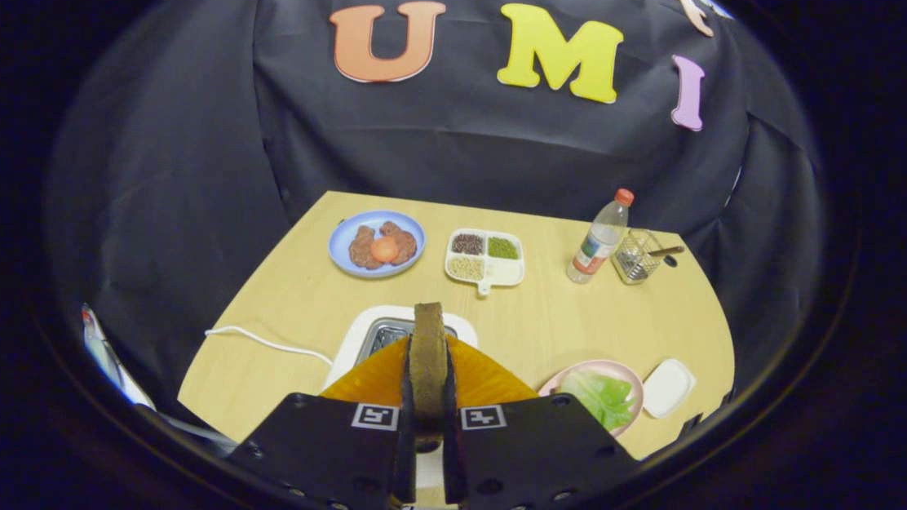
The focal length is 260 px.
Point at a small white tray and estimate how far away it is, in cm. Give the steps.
Pixel: (502, 270)
Endpoints: (445, 258), (524, 267)
Apparent size = sqrt((524 - 445)^2 + (267 - 258)^2) = 80 px
Real size: about 16.1 cm
Distance from the camera = focal length * real size / apparent size = 260 * 16.1 / 80 = 52.3 cm
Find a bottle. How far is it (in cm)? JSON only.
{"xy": [599, 243], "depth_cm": 41.7}
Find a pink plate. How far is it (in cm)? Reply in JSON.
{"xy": [599, 365], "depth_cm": 28.3}
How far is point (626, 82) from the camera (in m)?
0.50
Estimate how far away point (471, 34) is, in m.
0.50
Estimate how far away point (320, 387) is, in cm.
26.7
